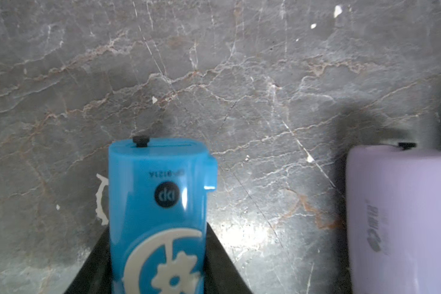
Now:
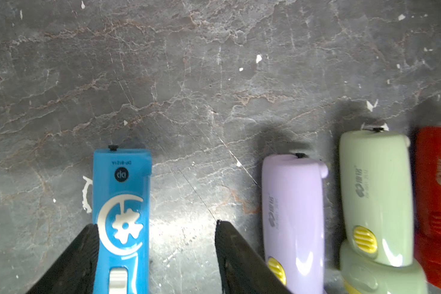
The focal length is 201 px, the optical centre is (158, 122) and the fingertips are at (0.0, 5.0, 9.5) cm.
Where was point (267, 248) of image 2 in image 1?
[362, 282]
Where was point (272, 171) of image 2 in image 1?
[372, 167]
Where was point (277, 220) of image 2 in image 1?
[386, 242]
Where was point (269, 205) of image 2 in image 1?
[369, 218]
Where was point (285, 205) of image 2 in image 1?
[399, 220]
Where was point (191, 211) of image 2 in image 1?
[244, 225]
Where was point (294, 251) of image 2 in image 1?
[414, 292]
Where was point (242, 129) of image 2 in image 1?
[315, 109]
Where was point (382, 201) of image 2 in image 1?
out of view
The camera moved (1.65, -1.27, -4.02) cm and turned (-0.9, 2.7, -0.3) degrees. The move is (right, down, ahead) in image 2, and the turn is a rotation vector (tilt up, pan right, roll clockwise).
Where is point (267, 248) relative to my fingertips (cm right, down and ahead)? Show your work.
Same point in image 1: (362, 282)
Lens distortion: small
With the camera's turn undone = (362, 282) rotated by (0.9, -2.7, 0.3) degrees = (341, 271)
Shift in x = 341 - 267 = 74 px
Pixels from centre = 341 - 158 = 183 px
Depth = (focal length × move right - pixels from centre × move ahead) / shift = (201 × 1.65 - 183 × (-4.02)) / 74 = (331.65 - (-735.66)) / 74 = 1067.31 / 74 = 14.4 cm
Right of the camera ≈ 7.8 cm
Down from the camera ≈ 8.5 cm
From the fingertips = (right, down, depth) - fingertips = (7.8, 8.5, 14.4) - (0.0, 5.0, 9.5) = (7.8, 3.5, 4.9) cm
If I closed now, would that point be between the fingertips? no
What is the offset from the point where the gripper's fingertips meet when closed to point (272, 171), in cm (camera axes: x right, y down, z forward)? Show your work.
Same point in image 1: (372, 167)
Lens distortion: small
With the camera's turn undone = (372, 167) rotated by (0.9, -2.7, 0.3) degrees = (352, 163)
Shift in x = 352 - 272 = 80 px
Pixels from centre = 352 - 158 = 194 px
Depth = (focal length × move right - pixels from centre × move ahead) / shift = (201 × 1.65 - 194 × (-4.02)) / 80 = (331.65 - (-779.88)) / 80 = 1111.53 / 80 = 13.9 cm
Right of the camera ≈ 7.9 cm
Down from the camera ≈ 3.2 cm
From the fingertips = (right, down, depth) - fingertips = (7.9, 3.2, 13.9) - (0.0, 5.0, 9.5) = (7.9, -1.8, 4.4) cm
If I closed now, would that point be between the fingertips? no
